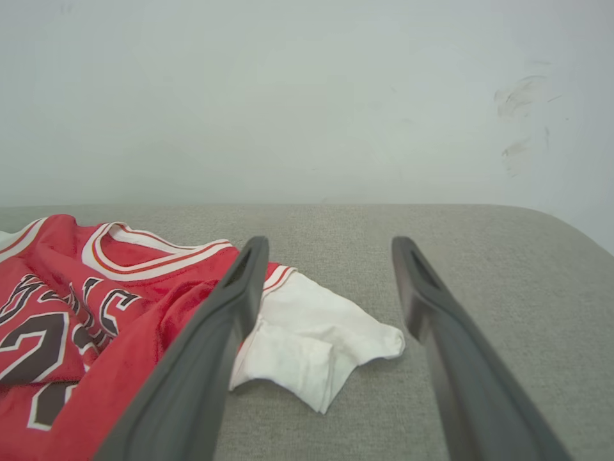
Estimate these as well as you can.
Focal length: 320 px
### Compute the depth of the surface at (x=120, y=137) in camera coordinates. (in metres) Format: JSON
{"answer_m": 0.579}

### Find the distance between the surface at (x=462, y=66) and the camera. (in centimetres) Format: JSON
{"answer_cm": 47.9}

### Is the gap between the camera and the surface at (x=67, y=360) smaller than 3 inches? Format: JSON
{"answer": false}

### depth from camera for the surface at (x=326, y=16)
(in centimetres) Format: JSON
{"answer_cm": 46.0}

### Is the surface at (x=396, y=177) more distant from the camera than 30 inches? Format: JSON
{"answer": false}

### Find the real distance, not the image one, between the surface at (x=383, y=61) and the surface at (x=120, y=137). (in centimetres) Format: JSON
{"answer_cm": 48.2}

